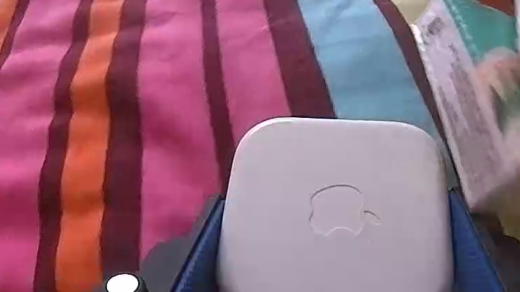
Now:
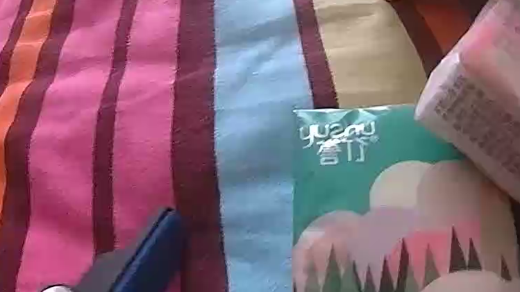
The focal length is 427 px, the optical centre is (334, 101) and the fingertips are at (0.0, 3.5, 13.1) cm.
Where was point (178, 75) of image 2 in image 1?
[270, 21]
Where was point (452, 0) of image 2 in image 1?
out of view
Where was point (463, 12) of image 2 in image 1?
out of view
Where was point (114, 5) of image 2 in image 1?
out of view
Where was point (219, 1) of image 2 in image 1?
out of view
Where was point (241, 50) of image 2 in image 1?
[320, 2]
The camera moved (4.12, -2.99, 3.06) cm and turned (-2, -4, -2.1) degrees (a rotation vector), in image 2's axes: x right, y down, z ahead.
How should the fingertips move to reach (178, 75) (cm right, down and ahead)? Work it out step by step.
Match in image 1: (270, 21)
Lens distortion: small
Without the rotation = (270, 21) rotated by (2, 4, 2.1) degrees = (303, 4)
Disparity in x = 303 - 178 = 125 px
Pixels from centre = 303 - 334 = -31 px
Depth = (focal length * move right - pixels from centre * move ahead) / disparity = (427 * 4.12 - (-31) * 3.06) / 125 = (1759.24 - (-94.86)) / 125 = 1854.1 / 125 = 14.8 cm
Right of the camera ~ -5.7 cm
Down from the camera ~ -1.0 cm
Offset = (right, down, depth) - fingertips = (-5.7, -1.0, 14.8) - (0.0, 3.5, 13.1) = (-5.7, -4.5, 1.7) cm
Between the fingers? no
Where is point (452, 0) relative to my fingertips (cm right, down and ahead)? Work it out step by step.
Match in image 1: out of view, so can't triangulate
Estimated depth ~ 15.7 cm
Right of the camera ~ 4.5 cm
Down from the camera ~ -3.9 cm
Offset = (right, down, depth) - fingertips = (4.5, -3.9, 15.7) - (0.0, 3.5, 13.1) = (4.5, -7.4, 2.6) cm
Between the fingers? no
